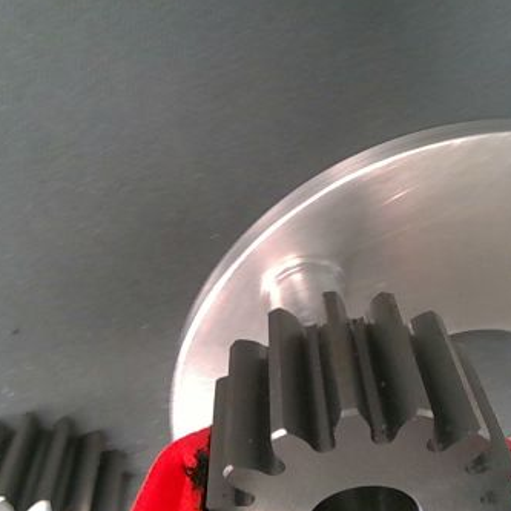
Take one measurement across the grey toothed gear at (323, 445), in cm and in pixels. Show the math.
Actual size ≈ 3.8 cm
Edge pixels: (212, 445), (507, 445)
Size in the image = 507 − 212 = 295 px
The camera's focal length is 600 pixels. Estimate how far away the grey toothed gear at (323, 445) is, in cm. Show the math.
Distance = focal length × actual size / size in the image = 600 × 3.8 / 295 = 7.7 cm
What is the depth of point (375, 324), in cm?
8.6
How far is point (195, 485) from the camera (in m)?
0.082
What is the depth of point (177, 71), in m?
0.099
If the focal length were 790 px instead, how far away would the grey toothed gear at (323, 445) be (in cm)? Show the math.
Distance = focal length × actual size / size in the image = 790 × 3.8 / 295 = 10.2 cm
